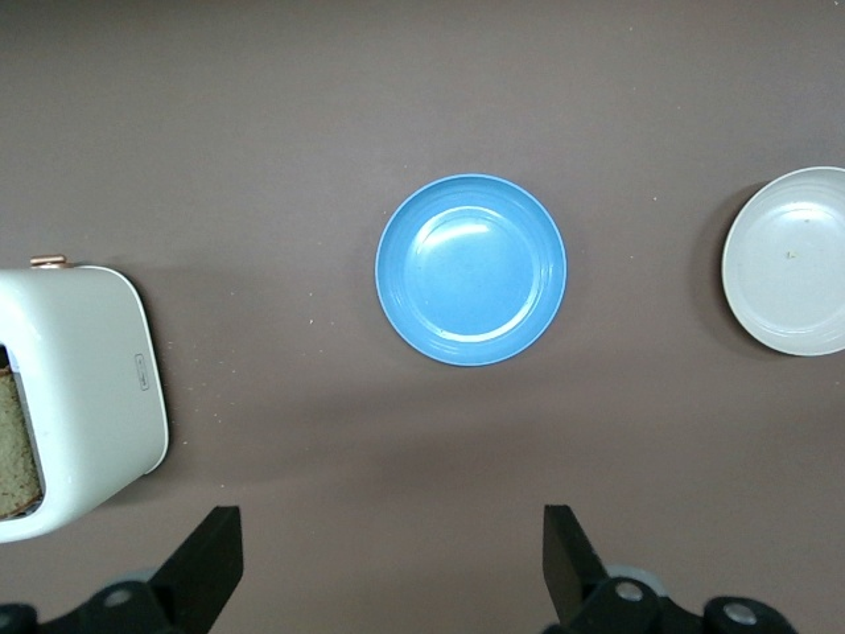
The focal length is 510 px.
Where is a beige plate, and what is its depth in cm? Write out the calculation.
Pixel: (794, 262)
Edge pixels: (782, 176), (782, 352)
Span in pixels = 352 - 176 = 176 px
True span ≈ 18.5 cm
Depth = focal length * true span / span in pixels = 510 * 18.5 / 176 = 53.6 cm
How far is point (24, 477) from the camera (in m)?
0.41
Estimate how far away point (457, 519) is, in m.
0.58
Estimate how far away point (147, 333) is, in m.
0.54
